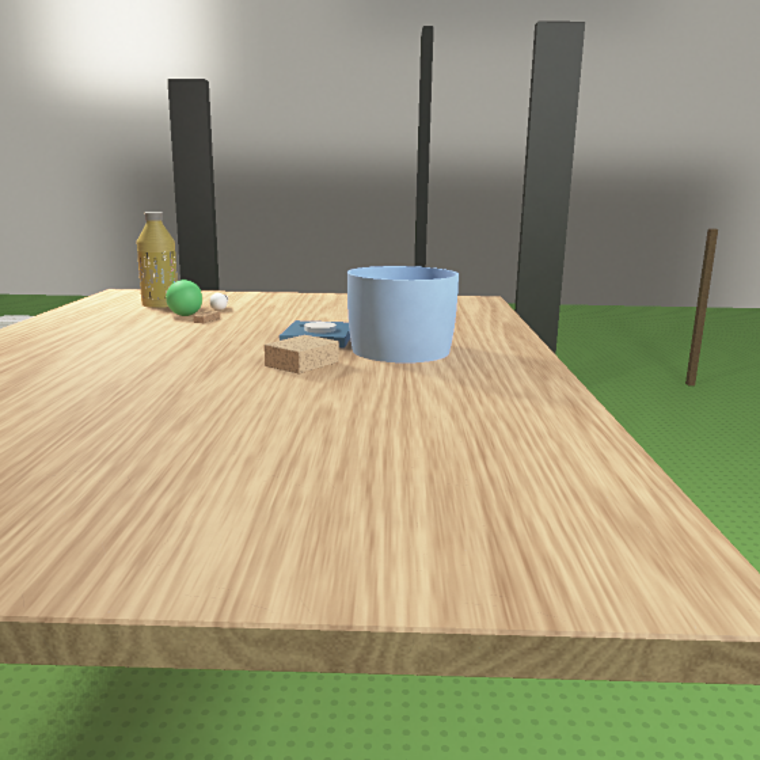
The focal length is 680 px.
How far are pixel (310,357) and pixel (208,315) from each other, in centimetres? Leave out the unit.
35.1
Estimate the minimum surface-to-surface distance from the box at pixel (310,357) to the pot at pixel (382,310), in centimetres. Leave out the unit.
3.5
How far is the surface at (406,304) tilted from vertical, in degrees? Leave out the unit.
1
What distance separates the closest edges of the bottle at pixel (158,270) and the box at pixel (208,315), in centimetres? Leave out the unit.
13.5
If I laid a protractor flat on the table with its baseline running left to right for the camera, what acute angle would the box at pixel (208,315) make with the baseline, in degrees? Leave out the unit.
72
